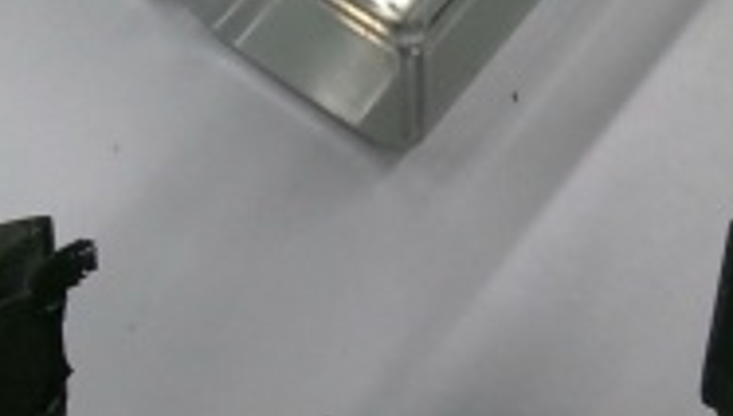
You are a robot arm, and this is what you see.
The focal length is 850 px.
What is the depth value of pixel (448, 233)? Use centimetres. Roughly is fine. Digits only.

16

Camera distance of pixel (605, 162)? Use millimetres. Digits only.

163

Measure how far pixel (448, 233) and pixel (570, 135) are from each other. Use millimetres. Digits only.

30

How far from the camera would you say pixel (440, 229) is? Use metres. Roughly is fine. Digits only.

0.16

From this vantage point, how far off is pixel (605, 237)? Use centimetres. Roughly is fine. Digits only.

16

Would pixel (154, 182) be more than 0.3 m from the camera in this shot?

no

